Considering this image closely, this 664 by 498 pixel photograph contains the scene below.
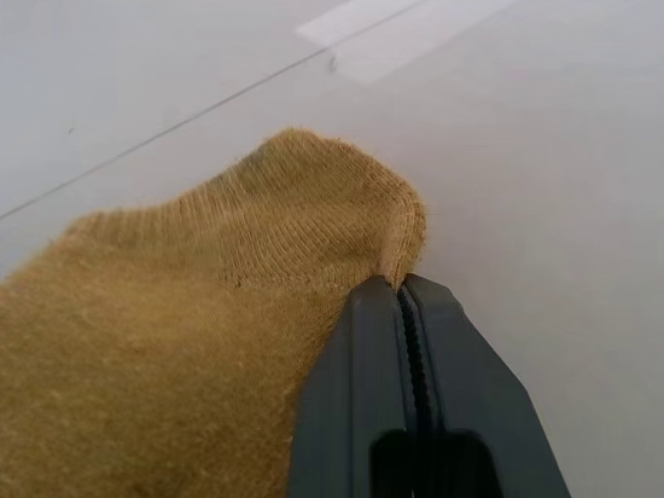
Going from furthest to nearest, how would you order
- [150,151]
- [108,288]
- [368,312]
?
[150,151]
[108,288]
[368,312]

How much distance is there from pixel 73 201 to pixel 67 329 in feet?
0.159

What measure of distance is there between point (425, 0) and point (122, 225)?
0.426ft

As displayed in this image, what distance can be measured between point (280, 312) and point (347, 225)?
2.6 centimetres

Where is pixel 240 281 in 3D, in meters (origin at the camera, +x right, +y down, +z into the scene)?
(-0.020, 0.007, 0.108)

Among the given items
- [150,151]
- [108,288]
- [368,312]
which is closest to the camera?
[368,312]

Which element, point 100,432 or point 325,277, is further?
point 325,277

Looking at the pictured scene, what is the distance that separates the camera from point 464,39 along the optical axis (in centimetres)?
15.0

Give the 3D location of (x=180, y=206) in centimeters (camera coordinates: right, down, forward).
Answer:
(-3.8, -1.1, 12.3)

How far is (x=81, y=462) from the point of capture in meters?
0.074

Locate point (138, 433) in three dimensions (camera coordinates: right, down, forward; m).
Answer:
(-0.031, 0.029, 0.076)

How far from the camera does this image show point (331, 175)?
0.118 meters

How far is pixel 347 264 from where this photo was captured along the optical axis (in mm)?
107

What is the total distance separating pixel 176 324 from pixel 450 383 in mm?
57

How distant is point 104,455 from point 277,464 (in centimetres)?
2.7

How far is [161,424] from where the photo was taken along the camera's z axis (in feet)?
0.255

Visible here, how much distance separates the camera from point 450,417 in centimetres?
5.9

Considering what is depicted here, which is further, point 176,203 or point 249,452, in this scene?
point 176,203

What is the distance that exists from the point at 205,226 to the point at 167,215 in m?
0.011

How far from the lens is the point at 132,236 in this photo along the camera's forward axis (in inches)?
4.51

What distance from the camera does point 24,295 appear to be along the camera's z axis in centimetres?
9.8

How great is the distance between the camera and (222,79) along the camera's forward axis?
0.163 meters

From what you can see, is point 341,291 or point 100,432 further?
point 341,291
